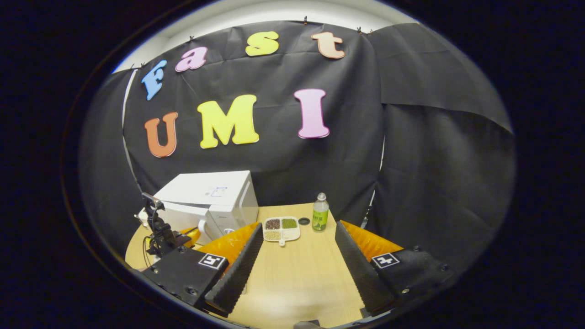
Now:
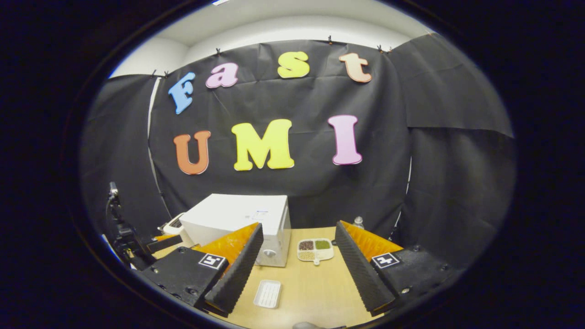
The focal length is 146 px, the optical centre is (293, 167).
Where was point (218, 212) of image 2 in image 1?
[181, 191]
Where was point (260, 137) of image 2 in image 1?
[225, 113]
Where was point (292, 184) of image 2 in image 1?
[257, 159]
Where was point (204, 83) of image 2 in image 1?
[174, 68]
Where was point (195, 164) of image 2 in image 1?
[164, 146]
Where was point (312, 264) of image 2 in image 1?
[277, 245]
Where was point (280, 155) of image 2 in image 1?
[245, 130]
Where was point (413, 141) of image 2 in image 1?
[387, 117]
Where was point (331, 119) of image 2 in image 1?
[297, 93]
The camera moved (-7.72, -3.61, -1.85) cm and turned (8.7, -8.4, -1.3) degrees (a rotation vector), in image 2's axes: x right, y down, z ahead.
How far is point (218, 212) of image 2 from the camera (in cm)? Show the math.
Same point in image 1: (181, 191)
Lens distortion: too large to triangulate
Estimated depth ~ 53.6 cm
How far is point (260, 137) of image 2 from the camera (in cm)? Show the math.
Same point in image 1: (225, 113)
Lens distortion: too large to triangulate
Estimated depth ~ 81.1 cm
